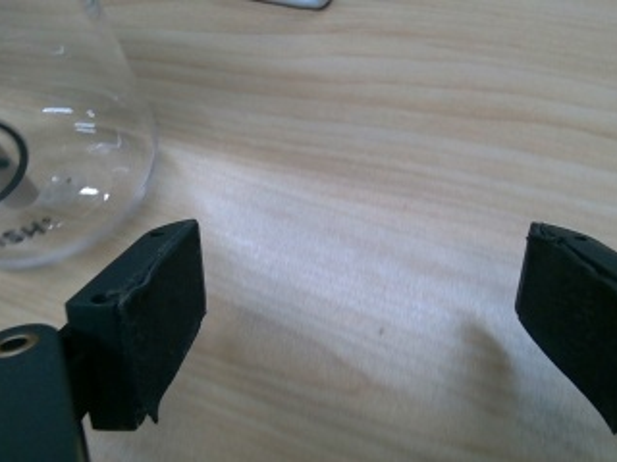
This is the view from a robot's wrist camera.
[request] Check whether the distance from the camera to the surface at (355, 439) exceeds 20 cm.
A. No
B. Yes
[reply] A
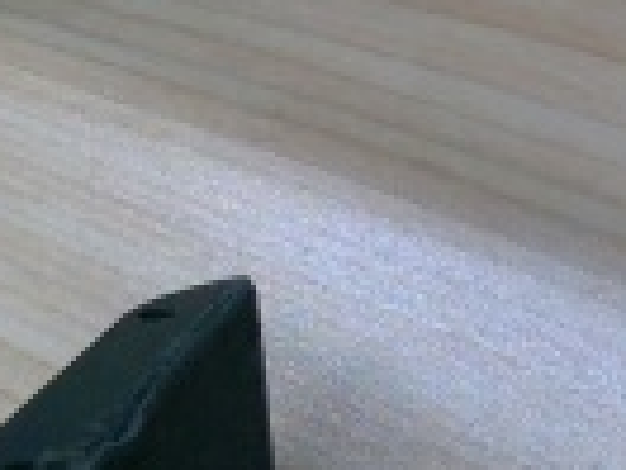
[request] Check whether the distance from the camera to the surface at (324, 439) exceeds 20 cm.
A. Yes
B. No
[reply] B
